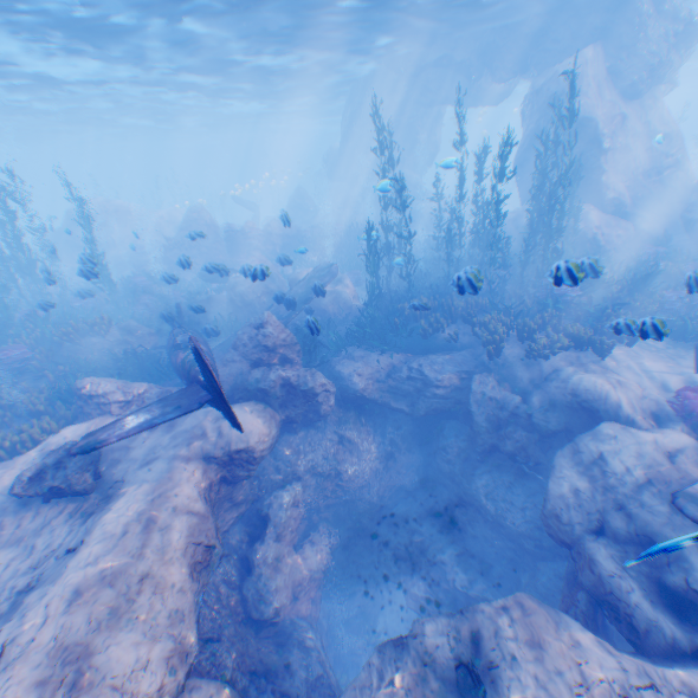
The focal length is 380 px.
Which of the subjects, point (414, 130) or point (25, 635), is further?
point (414, 130)

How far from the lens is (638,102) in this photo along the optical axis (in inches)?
809

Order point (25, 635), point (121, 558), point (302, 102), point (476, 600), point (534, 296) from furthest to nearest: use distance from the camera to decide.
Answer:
point (302, 102) > point (534, 296) > point (476, 600) > point (121, 558) > point (25, 635)

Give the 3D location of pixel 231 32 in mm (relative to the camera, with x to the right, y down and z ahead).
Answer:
(-5864, -15815, 19208)

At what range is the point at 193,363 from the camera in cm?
945

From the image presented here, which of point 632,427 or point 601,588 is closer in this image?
point 601,588

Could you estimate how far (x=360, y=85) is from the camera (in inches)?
1246

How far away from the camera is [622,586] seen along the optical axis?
6.53 meters

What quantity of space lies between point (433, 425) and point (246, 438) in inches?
273

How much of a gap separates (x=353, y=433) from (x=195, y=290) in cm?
1706

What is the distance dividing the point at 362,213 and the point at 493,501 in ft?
95.9

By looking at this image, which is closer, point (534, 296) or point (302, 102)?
point (534, 296)

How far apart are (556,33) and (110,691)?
2987 centimetres

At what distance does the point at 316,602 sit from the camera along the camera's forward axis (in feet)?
35.3

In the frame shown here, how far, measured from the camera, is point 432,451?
13.2 metres

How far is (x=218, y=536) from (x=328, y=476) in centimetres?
470

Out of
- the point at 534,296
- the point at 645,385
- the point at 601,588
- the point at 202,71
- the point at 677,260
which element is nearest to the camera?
the point at 601,588

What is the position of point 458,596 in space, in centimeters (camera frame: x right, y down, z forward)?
(345, 780, 1177)

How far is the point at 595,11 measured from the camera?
19.2m

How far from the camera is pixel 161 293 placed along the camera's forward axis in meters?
22.3

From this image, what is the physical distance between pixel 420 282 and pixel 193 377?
12525 millimetres

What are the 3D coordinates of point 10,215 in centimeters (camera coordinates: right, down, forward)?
(-1635, -642, 1878)

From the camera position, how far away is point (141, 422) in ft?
24.1
